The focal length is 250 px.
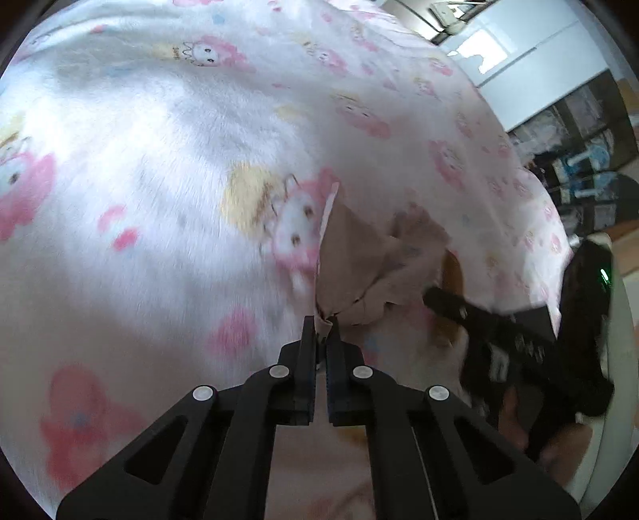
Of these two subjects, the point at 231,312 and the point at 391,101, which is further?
the point at 391,101

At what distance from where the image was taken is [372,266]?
0.504 ft

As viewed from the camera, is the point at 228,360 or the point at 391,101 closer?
the point at 228,360

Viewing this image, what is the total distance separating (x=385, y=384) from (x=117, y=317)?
118 millimetres

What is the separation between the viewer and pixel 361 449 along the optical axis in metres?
0.139

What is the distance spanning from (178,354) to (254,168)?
0.364ft

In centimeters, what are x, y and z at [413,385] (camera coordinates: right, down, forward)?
(8.3, 10.7, 18.3)

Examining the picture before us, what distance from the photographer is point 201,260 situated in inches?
4.61

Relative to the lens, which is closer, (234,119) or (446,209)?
(234,119)

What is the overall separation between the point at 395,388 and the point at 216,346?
0.088m

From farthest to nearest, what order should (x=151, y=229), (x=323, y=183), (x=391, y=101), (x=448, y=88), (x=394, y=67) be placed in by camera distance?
(x=448, y=88)
(x=394, y=67)
(x=391, y=101)
(x=323, y=183)
(x=151, y=229)

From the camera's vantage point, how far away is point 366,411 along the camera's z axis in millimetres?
64

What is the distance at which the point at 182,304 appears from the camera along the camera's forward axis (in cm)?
10.7

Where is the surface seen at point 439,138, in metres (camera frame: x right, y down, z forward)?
(0.187, -0.188, 0.309)

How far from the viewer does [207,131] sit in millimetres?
120

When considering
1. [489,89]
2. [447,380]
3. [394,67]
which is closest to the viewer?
[447,380]

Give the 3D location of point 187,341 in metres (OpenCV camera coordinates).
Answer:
(-0.064, 0.039, 0.104)

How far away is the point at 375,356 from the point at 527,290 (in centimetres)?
64.5

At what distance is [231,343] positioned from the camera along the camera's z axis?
11.7 centimetres

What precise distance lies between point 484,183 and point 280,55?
0.562m

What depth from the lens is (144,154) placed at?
0.327ft

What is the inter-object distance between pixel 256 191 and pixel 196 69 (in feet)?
0.388

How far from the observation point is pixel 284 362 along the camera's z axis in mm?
87
